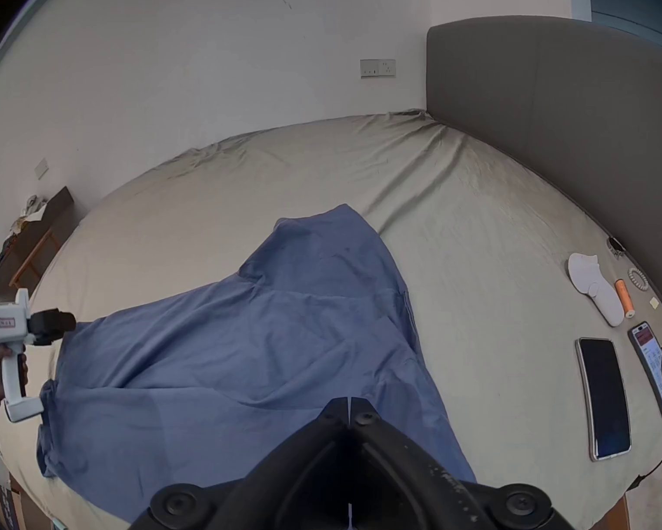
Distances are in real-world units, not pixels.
Straight-line distance, pixel column 211, row 449 to pixel column 272, row 417: 7.5 centimetres.
Pixel column 211, row 449 sits 17.7 centimetres from the camera.
The distance separating pixel column 550, row 187 and pixel column 247, row 344 is roughly 77.4 centimetres.
In this photo, of pixel column 197, row 223 and pixel column 247, row 344, the more distant one is pixel column 197, row 223.
A string stretched from pixel column 335, row 192 to pixel column 247, row 199 would measure 20.5 centimetres.
The estimated depth of pixel column 335, row 192 from the camera is 49.7 centimetres.
Checking pixel column 247, row 199 against pixel column 272, row 417, the farther from the camera turns out to be pixel column 247, row 199.
From the lens, pixel column 550, row 187 is about 46.7 centimetres away.
